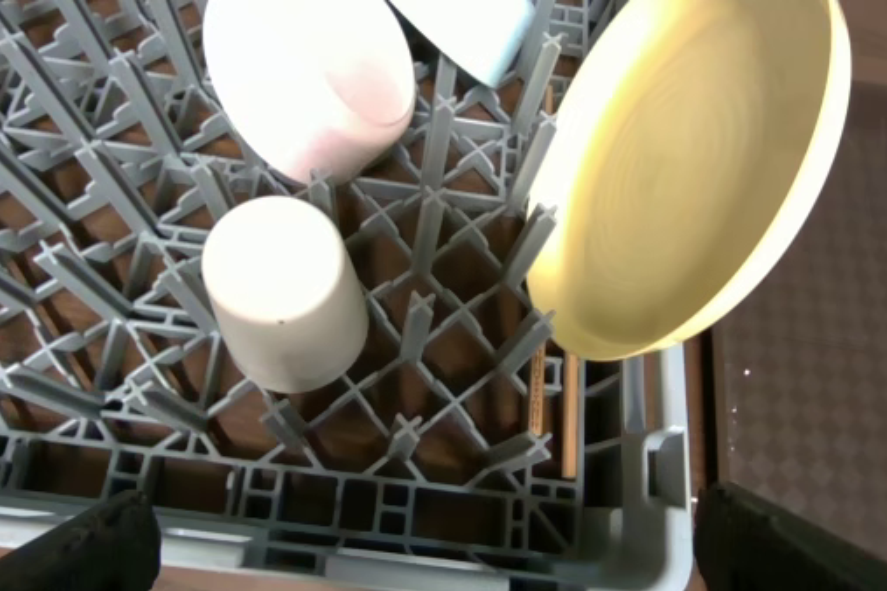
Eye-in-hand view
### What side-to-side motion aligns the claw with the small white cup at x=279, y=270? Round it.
left by 6 centimetres

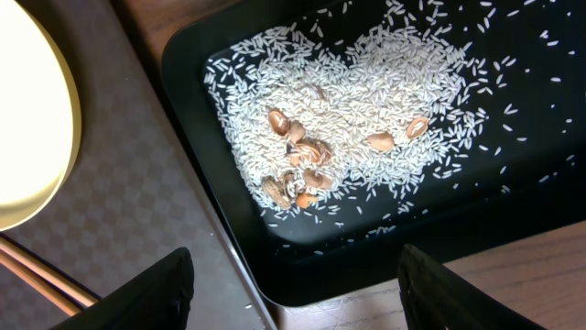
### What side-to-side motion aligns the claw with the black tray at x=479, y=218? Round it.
right by 13 centimetres

